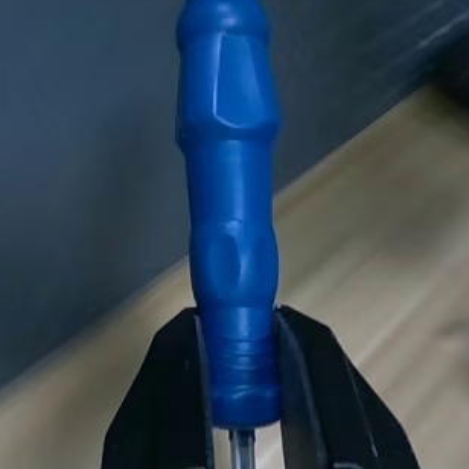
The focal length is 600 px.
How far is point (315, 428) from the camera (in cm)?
9.2
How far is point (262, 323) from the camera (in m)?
0.122
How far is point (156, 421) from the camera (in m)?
0.094
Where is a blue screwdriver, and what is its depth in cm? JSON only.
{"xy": [229, 121], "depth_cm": 12.1}
